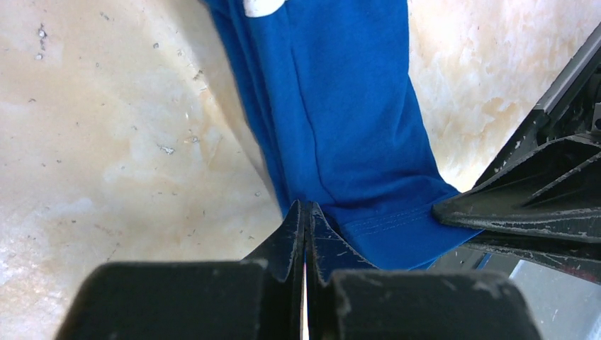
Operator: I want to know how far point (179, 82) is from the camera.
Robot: That's 0.123 m.
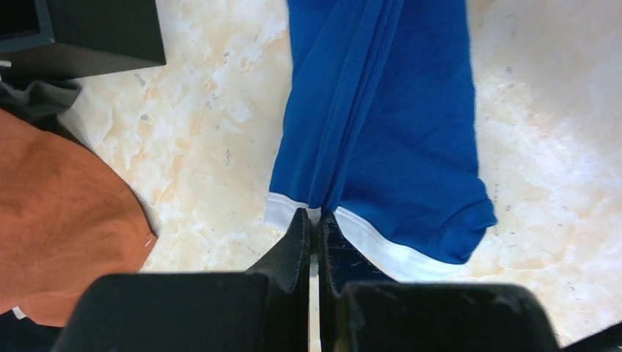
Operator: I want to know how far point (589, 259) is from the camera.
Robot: That's 0.180 m.
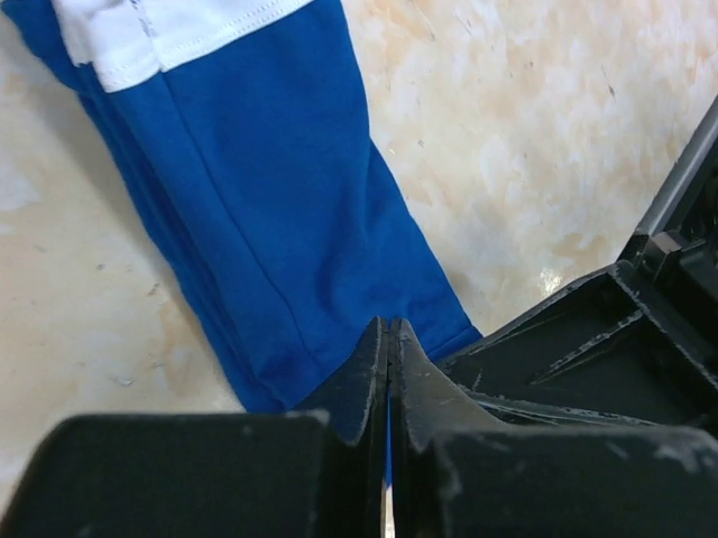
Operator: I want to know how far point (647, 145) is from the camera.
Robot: That's 0.322 m.
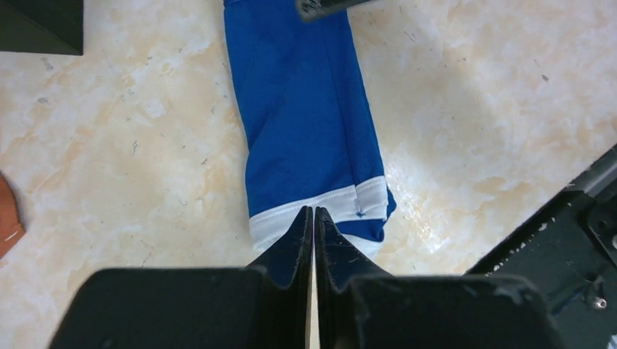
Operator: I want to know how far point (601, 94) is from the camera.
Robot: That's 0.274 m.
